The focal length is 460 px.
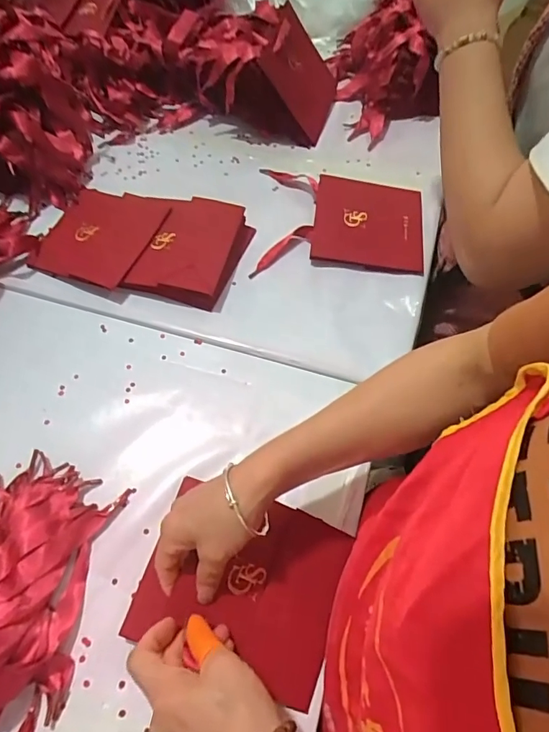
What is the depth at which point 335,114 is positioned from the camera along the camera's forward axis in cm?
71.9

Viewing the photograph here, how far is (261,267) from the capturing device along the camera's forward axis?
1.866 feet

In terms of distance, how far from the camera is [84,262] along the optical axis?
560mm

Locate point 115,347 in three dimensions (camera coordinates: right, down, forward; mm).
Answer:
(-183, -22, 531)

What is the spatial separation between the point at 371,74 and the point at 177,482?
66.2 cm

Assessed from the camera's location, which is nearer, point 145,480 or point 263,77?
point 145,480

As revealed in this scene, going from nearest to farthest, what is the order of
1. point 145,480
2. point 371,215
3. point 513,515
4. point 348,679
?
point 513,515 < point 348,679 < point 145,480 < point 371,215

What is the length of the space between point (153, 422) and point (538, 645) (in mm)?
406

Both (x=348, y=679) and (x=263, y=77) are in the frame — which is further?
(x=263, y=77)

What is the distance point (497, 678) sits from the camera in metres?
0.147

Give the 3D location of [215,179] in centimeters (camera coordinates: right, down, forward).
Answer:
(-8.3, -26.4, 65.1)

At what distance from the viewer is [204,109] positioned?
0.705 meters

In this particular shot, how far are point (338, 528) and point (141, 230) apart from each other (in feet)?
1.379

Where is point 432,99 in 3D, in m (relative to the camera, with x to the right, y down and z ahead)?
(0.237, -0.400, 0.691)

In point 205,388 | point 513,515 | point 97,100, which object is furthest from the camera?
point 97,100

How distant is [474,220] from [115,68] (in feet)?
2.030

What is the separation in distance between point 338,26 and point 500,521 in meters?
0.944

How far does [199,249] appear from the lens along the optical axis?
554mm

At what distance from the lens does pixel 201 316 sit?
550 millimetres

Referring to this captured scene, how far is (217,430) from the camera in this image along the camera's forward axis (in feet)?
1.598

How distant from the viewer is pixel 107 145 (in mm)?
684

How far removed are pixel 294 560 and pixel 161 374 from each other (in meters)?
0.245
